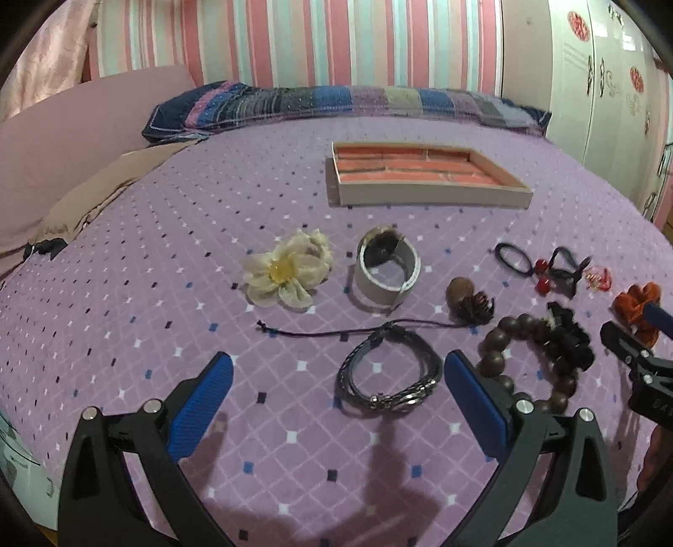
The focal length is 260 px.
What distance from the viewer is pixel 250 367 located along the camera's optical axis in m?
0.17

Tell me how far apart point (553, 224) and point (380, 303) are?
35.4 cm

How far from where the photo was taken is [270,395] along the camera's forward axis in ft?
0.52

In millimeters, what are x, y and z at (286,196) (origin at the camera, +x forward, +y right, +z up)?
(381, -76, 122)

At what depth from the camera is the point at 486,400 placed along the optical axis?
0.228 feet

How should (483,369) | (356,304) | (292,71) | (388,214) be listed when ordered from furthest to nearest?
(292,71), (388,214), (356,304), (483,369)

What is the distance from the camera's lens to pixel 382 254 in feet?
0.81

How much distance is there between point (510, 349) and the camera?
168 millimetres

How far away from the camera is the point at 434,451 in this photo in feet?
0.41

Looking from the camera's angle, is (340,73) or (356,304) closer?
(356,304)

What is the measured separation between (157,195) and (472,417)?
2.093ft

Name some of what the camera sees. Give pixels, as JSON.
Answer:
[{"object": "braided bracelet", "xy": [389, 375]}]

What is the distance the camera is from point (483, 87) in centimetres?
127.7

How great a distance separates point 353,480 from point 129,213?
1.993ft

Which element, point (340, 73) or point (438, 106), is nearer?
point (438, 106)

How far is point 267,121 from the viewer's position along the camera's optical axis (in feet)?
3.29

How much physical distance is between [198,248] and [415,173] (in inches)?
15.01

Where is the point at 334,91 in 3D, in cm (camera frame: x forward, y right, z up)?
(97.9, -1.0, 84.9)
